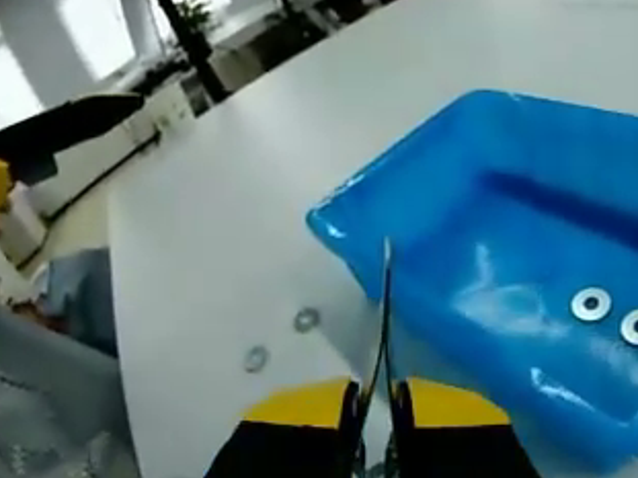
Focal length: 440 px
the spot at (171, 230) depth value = 40.0 cm
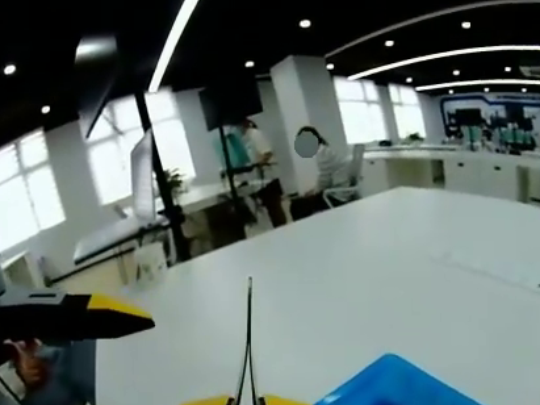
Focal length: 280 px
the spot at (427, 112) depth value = 607.8 cm
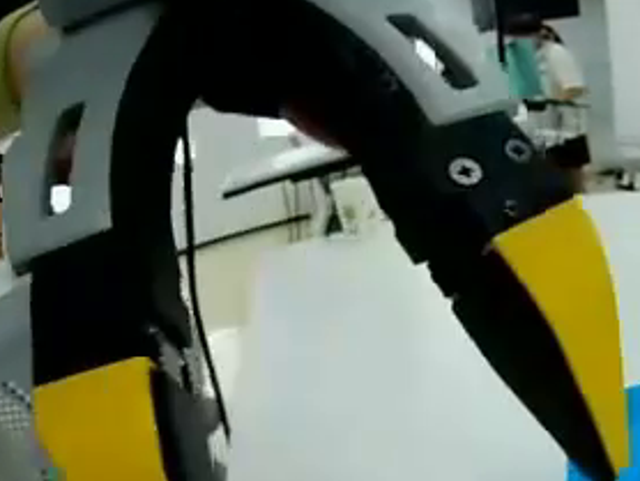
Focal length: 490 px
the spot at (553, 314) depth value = 6.6 cm
